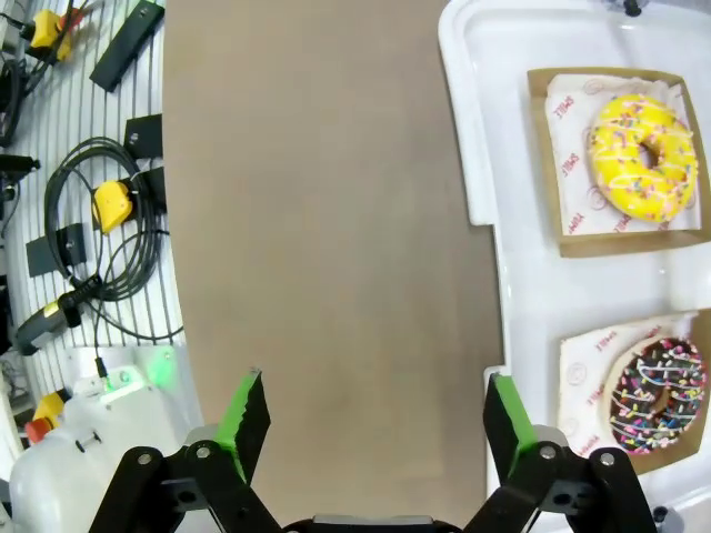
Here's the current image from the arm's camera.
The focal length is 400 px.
What distance is the surface at (123,23) from the camera at?
Answer: Roughly 17.9 inches.
The surface at (288,491) vs the surface at (650,393): is the first one farther from the camera? Return a boolean.
Answer: True
Is the gap between the camera and the surface at (347,310) smaller than 6 inches? Return a boolean.
Answer: False
